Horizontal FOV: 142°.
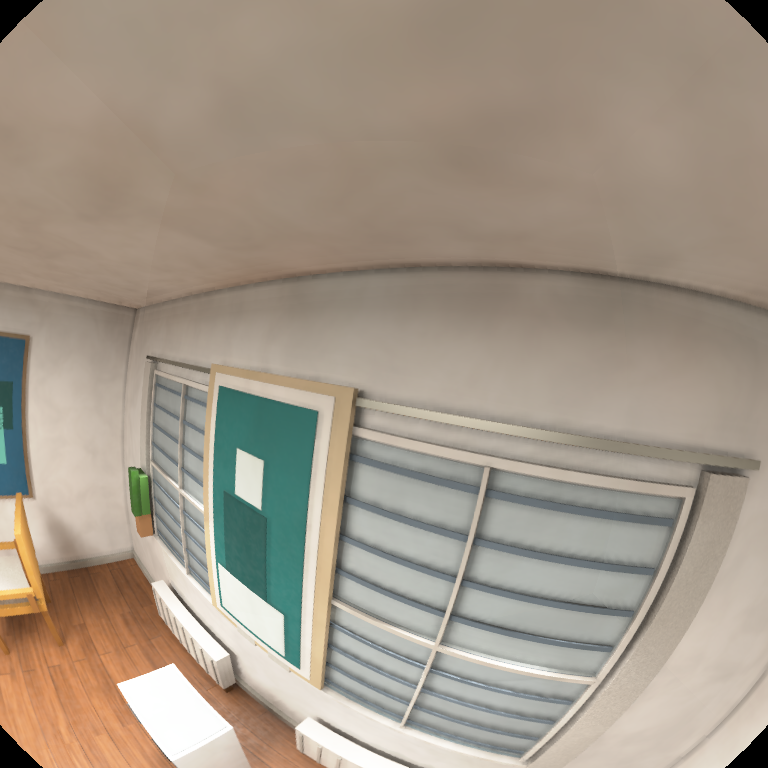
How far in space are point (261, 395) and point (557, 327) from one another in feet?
3.690

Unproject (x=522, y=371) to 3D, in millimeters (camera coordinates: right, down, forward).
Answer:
(394, -36, 822)

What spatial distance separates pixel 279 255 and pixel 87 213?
75.3 cm

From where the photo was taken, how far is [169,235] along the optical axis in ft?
2.714

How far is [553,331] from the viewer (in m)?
0.783

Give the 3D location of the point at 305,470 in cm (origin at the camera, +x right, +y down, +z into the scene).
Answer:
(-28.7, 31.6, 107.8)

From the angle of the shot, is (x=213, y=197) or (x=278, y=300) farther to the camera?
(x=278, y=300)

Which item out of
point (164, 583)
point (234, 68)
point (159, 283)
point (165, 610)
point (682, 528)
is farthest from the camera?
point (164, 583)

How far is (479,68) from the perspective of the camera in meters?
0.229

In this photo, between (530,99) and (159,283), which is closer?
(530,99)

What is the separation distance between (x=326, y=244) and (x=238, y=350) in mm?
820

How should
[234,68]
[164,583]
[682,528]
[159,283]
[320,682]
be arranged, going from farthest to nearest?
[164,583] → [159,283] → [320,682] → [682,528] → [234,68]

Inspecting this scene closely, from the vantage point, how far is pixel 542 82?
0.220m

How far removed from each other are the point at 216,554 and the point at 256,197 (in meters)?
1.734

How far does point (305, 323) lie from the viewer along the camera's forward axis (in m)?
1.225

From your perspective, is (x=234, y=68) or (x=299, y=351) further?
(x=299, y=351)

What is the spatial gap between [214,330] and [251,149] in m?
1.363

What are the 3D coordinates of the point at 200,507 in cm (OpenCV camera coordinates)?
(-110.6, 74.5, 153.8)

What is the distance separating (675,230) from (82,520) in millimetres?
4644

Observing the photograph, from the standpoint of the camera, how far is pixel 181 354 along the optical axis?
179.6 cm

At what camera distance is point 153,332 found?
2.154 m

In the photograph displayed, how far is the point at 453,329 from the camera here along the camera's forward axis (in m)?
0.929

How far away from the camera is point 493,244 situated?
734 mm
